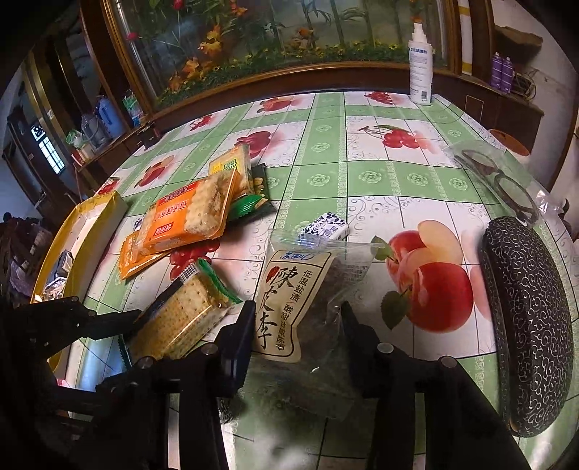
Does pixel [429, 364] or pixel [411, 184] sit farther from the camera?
Pixel [411, 184]

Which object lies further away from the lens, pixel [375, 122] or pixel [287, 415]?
Pixel [375, 122]

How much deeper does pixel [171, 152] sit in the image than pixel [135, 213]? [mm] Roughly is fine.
Approx. 109 mm

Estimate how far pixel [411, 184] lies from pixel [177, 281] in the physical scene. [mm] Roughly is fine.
Approx. 216 mm

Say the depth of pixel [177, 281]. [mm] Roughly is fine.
Approx. 144 mm

